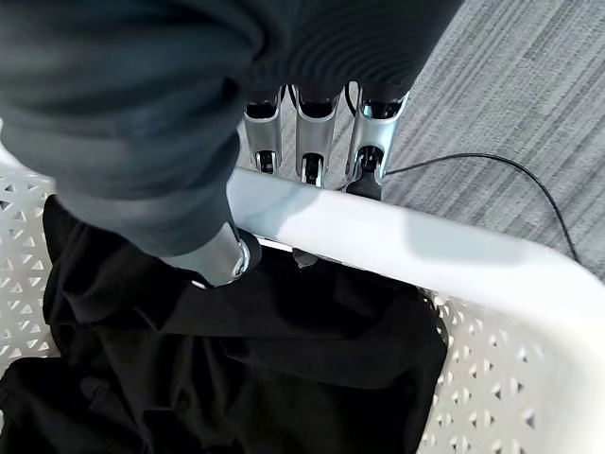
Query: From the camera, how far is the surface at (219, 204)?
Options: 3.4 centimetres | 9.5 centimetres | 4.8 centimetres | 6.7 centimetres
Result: 6.7 centimetres
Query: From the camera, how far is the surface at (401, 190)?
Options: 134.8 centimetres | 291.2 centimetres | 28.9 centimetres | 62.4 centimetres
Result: 62.4 centimetres
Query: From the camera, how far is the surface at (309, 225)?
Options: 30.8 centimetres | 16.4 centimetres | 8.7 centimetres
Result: 8.7 centimetres
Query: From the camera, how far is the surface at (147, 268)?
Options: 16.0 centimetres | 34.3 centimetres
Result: 16.0 centimetres
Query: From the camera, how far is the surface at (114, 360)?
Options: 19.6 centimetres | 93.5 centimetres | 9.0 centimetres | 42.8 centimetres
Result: 19.6 centimetres
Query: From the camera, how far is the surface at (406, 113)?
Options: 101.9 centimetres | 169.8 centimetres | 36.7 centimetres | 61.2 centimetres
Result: 61.2 centimetres
